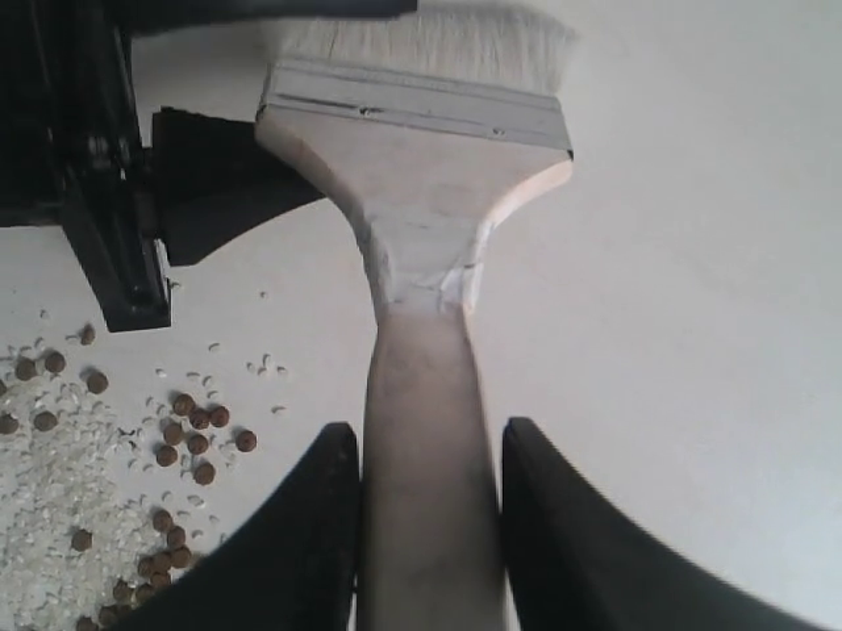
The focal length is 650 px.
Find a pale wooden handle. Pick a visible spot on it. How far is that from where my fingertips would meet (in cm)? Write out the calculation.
Where the fingertips would meet: pixel (427, 472), depth: about 12.0 cm
Pale wooden handle: pixel (430, 572), depth: about 9.6 cm
Forward = object depth - fingertip depth = 9.6 - 12.0 = -2.4 cm
Right of the fingertips: about 0.0 cm
Down from the fingertips: about 0.8 cm
Distance = sqrt(forward^2 + right^2 + down^2) = sqrt((-2.4)^2 + 0.0^2 + 0.8^2) = 2.5 cm
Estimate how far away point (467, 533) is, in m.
0.100
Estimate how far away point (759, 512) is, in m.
0.250
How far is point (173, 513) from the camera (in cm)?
25.8
